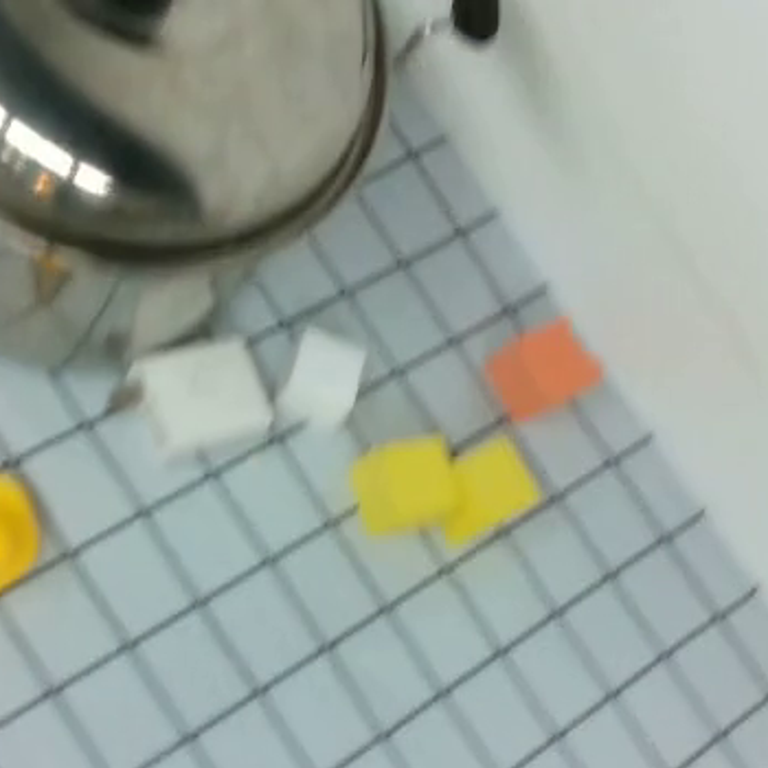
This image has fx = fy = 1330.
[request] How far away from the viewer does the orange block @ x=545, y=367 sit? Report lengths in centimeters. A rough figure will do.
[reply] Roughly 67 cm from the viewpoint.
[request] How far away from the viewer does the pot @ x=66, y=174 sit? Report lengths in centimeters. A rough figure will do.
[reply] Roughly 48 cm from the viewpoint.
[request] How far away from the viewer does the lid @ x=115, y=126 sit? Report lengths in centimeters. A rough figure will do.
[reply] Roughly 49 cm from the viewpoint.
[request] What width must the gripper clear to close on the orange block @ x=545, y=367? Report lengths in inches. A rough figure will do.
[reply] Around 2 in across.
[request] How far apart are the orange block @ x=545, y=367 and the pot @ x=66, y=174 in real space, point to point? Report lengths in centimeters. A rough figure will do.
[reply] 29 cm or so.
